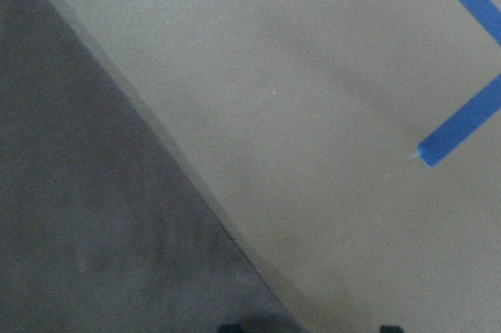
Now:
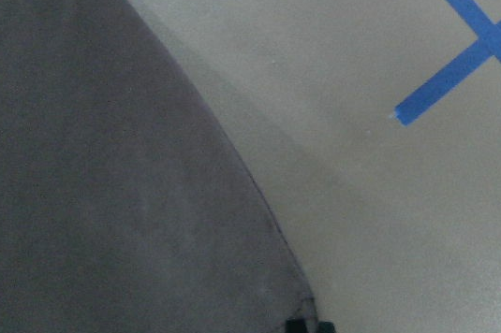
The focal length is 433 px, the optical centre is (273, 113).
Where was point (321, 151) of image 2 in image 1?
[333, 198]
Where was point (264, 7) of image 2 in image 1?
[262, 30]
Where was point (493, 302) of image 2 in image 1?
out of view
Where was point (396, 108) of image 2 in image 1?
[420, 146]
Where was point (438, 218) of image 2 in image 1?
[473, 277]
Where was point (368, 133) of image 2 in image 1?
[387, 176]
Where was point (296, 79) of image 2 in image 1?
[301, 113]
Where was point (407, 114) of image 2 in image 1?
[433, 153]
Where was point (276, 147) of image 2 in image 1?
[279, 195]
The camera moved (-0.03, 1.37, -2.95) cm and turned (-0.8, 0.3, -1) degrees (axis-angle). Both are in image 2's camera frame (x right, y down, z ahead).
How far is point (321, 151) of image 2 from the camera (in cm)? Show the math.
Same point in image 1: (333, 198)
Lens distortion: small
With the camera's turn undone = (333, 198) rotated by (0.8, -0.3, 1) degrees = (329, 193)
Parallax in y = 193 - 151 = 42 px
Pixels from centre = 193 - 113 = 80 px
Depth = (focal length * move down - pixels from centre * move ahead) / parallax = (433 * 1.37 - 80 * (-2.95)) / 42 = (593.21 - (-236)) / 42 = 829.21 / 42 = 19.7 cm
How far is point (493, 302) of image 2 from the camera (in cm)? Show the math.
Same point in image 1: out of view, so can't triangulate
Depth by eye ~ 18.9 cm
